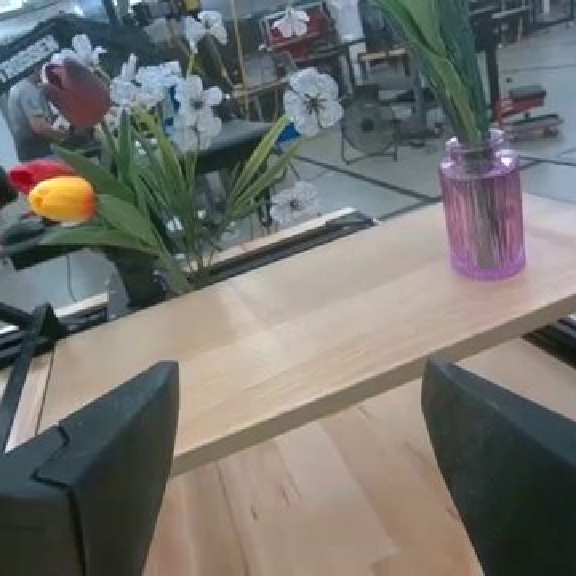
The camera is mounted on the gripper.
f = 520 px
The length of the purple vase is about 8cm.
